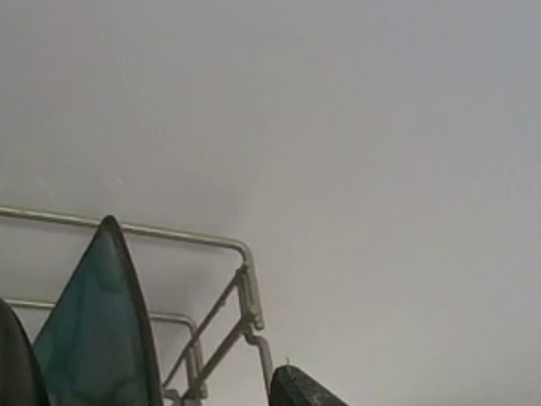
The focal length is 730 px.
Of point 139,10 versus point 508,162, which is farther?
point 508,162

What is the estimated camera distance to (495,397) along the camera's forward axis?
1.615 feet

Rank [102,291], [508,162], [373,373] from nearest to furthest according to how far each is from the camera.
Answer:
[102,291], [508,162], [373,373]

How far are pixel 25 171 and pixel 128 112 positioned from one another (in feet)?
0.16

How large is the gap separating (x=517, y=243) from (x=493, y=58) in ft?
0.39

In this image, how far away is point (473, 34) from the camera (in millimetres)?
269

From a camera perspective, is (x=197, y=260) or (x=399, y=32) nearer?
(x=399, y=32)

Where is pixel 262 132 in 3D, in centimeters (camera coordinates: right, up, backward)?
(-0.4, 2.6, -28.3)

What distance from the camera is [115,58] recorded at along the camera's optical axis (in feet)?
0.81

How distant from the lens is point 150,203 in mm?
301

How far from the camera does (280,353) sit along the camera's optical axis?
15.96 inches

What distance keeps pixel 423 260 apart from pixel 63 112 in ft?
0.62

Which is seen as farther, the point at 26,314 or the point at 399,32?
the point at 26,314

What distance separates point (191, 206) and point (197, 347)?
0.312 ft

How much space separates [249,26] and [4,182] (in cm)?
11.2

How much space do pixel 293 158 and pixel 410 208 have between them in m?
0.07

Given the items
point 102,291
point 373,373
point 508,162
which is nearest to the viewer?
point 102,291

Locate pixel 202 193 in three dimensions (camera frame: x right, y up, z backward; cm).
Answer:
(-2.8, 0.4, -30.3)

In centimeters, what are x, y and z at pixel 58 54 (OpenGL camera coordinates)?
(-7.0, 4.9, -24.0)

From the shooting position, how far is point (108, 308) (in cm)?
21.4

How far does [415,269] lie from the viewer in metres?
0.37

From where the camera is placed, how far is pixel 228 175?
0.975 feet

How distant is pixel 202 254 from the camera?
1.094 feet
